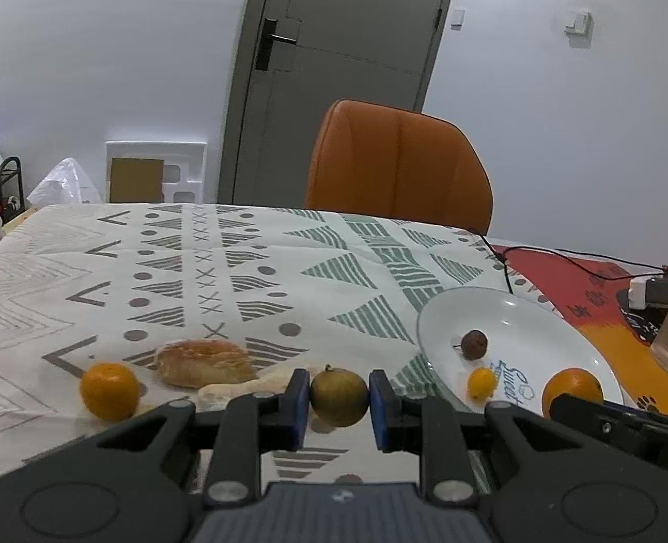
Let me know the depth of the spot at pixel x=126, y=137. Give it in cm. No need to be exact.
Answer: I'd estimate 141 centimeters.
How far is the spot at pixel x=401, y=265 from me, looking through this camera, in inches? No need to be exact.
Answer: It's roughly 17 inches from the lens.
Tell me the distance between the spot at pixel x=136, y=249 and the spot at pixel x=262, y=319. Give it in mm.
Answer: The distance is about 175 millimeters.
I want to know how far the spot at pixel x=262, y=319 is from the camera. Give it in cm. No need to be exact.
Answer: About 31 centimeters.
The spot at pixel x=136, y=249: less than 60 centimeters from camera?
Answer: yes
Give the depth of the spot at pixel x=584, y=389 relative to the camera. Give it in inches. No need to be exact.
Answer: I'd say 7 inches.
